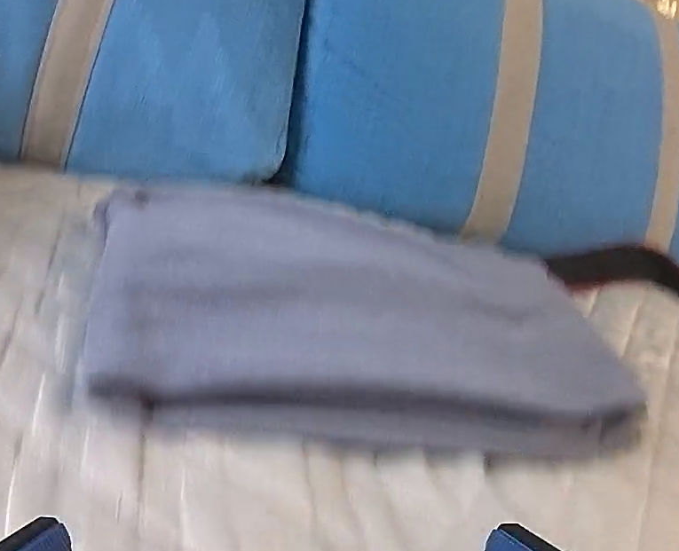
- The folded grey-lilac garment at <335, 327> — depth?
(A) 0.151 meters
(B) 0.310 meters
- B
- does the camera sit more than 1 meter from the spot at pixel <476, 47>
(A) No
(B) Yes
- A
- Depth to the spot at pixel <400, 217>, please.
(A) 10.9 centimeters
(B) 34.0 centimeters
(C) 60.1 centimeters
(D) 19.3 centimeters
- C
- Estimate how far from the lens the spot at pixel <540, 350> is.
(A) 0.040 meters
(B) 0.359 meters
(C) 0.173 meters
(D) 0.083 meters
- B
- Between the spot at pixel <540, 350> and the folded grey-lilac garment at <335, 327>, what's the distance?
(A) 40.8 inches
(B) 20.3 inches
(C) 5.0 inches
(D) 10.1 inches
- C
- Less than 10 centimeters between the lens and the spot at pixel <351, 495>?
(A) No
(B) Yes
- A
